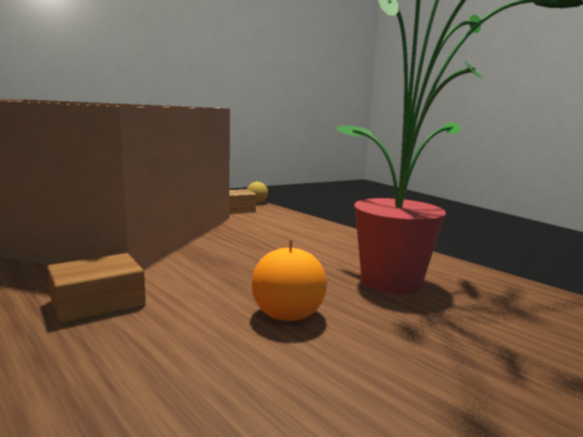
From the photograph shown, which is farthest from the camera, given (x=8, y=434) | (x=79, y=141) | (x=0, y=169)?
(x=0, y=169)

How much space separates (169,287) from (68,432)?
195 millimetres

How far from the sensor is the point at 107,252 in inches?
17.36

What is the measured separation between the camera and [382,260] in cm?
41.8

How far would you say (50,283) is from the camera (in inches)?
14.46

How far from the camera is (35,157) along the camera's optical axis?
1.432 feet

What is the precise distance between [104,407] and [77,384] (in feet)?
0.10

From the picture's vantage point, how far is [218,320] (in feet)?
1.18

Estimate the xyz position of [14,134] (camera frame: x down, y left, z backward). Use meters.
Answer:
(-0.086, 0.282, -0.437)

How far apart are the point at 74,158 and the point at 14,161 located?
0.246 ft

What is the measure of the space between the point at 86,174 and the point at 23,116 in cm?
8.8

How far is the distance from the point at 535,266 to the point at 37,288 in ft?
8.73

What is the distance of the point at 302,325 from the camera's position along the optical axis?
35.8cm

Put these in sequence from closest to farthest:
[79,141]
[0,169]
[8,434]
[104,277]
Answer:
[8,434], [104,277], [79,141], [0,169]

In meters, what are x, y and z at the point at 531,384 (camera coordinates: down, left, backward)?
(0.113, -0.163, -0.292)

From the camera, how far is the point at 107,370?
289 millimetres

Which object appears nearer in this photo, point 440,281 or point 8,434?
point 8,434

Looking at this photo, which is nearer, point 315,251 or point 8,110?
point 8,110

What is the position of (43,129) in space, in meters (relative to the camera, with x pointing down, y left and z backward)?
(-0.088, 0.246, -0.426)

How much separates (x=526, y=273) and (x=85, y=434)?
8.390ft

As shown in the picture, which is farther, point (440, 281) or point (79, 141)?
point (440, 281)

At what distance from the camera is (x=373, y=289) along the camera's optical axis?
437 mm

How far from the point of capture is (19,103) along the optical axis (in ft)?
1.40
